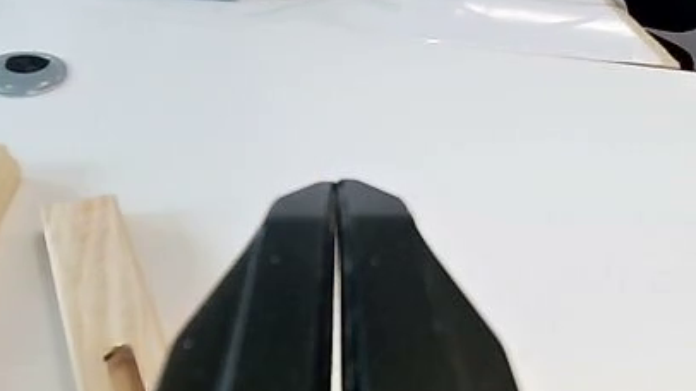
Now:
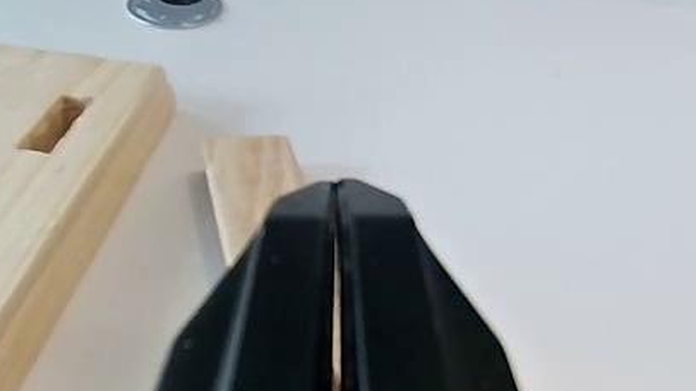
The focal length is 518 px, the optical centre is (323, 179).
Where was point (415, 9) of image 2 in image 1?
[244, 61]
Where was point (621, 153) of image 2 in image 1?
[390, 178]
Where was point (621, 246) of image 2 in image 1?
hidden
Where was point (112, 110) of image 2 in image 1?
out of view
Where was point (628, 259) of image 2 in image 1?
hidden
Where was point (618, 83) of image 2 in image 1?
[398, 118]
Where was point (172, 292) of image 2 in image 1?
[23, 334]
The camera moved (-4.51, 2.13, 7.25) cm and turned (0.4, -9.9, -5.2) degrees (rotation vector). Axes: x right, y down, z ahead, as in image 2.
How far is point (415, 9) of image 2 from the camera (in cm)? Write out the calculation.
Same point in image 1: (244, 61)
Lens distortion: small
Corrected for the turn = (244, 61) rotated by (-0.4, 9.9, 5.2) degrees = (345, 63)
Parallax in x = 345 - 415 = -70 px
Pixels from centre = 345 - 323 = 22 px
Depth = (focal length * move right - pixels from centre * move ahead) / parallax = (518 * (-4.51) - 22 * 7.25) / (-70) = (-2336.18 - 159.5) / (-70) = -2495.68 / (-70) = 35.7 cm
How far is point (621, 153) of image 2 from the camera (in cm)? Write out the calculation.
Same point in image 1: (390, 178)
Lens distortion: small
Corrected for the turn = (390, 178) rotated by (-0.4, 9.9, 5.2) degrees = (484, 192)
Parallax in x = 484 - 621 = -137 px
Pixels from centre = 484 - 323 = 161 px
Depth = (focal length * move right - pixels from centre * move ahead) / parallax = (518 * (-4.51) - 161 * 7.25) / (-137) = (-2336.18 - 1167.25) / (-137) = -3503.43 / (-137) = 25.6 cm
